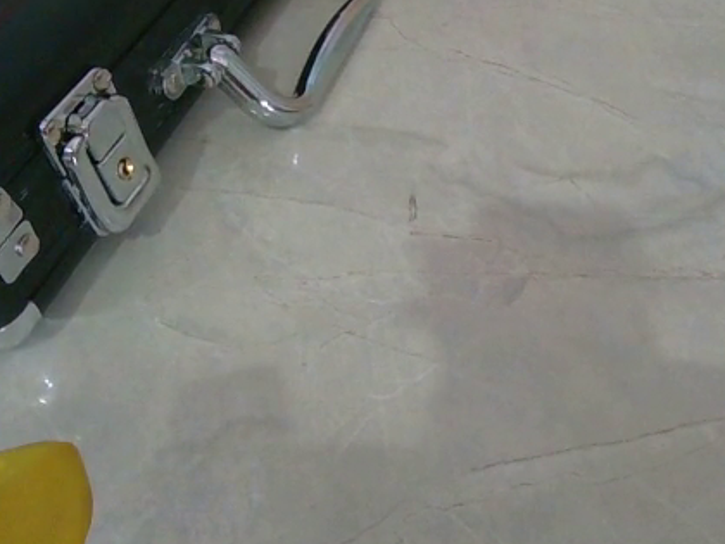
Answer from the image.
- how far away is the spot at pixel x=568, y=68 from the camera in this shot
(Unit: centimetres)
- 24 cm
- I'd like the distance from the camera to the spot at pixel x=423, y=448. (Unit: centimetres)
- 16 cm
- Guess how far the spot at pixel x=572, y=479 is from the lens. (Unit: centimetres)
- 15 cm
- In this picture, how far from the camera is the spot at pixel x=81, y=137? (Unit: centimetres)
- 17 cm
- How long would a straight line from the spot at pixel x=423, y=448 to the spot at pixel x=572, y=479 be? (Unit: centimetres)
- 3 cm
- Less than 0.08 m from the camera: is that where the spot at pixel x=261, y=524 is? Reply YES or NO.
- NO
